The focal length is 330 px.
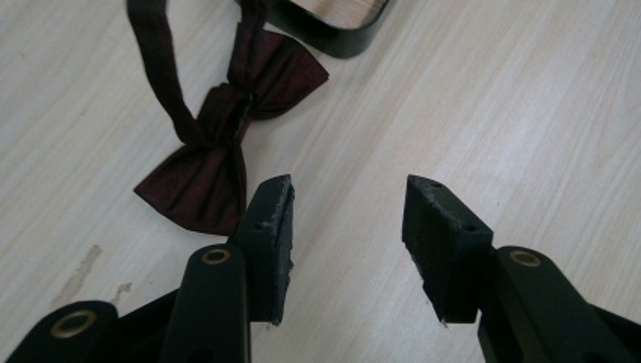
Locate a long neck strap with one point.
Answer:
(219, 142)

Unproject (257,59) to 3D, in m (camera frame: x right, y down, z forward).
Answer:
(-0.035, -0.068, 0.183)

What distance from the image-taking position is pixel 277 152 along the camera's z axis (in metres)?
0.19

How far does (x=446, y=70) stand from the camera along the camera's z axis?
20.1cm

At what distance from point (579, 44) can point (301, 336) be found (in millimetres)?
246

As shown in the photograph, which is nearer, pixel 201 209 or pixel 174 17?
pixel 201 209

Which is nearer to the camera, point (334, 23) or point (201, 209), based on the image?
point (201, 209)

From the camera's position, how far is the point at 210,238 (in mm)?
181

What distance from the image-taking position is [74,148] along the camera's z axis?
186 mm

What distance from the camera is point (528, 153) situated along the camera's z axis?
0.640ft

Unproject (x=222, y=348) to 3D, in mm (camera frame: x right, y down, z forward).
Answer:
(-15, 25, 49)

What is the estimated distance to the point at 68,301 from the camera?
17.4cm

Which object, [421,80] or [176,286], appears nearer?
[176,286]

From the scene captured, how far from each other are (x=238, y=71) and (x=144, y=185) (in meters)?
0.07

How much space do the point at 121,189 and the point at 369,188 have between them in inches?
5.51

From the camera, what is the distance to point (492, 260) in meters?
0.07

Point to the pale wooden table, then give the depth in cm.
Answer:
(492, 114), 19.8 cm

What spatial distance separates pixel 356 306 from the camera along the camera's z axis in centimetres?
17.8

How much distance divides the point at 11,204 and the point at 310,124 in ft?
0.57
